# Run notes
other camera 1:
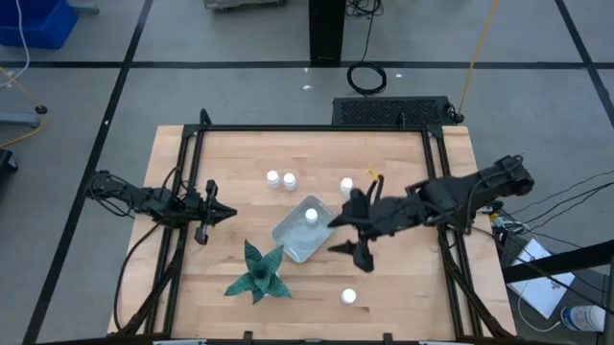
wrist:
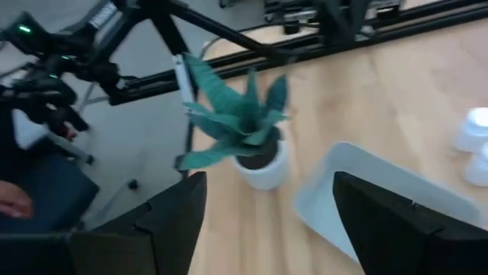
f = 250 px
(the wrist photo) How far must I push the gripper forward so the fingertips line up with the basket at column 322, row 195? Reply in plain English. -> About 266 millimetres.
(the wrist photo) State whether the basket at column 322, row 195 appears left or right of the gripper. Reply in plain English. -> Right.
